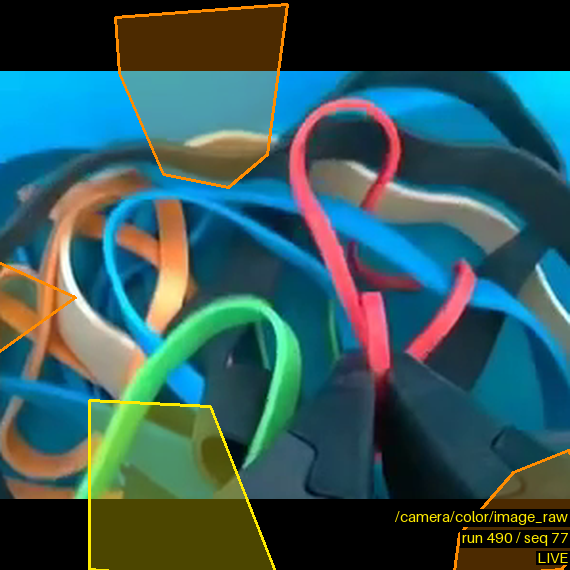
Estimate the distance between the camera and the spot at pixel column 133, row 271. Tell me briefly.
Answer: Maybe 12.9 cm.
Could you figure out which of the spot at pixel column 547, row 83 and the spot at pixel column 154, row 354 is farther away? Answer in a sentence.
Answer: The farther one is the spot at pixel column 547, row 83.
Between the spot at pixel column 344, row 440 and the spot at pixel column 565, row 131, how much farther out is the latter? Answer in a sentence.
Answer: Depth difference is 8.5 cm.
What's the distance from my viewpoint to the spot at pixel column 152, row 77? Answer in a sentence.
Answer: The camera is 12.1 cm from the spot at pixel column 152, row 77.
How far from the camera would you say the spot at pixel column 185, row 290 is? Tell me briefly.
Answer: 12.7 cm or so.
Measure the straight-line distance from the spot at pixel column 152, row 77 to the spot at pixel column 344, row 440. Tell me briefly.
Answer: Just about 8.3 cm.
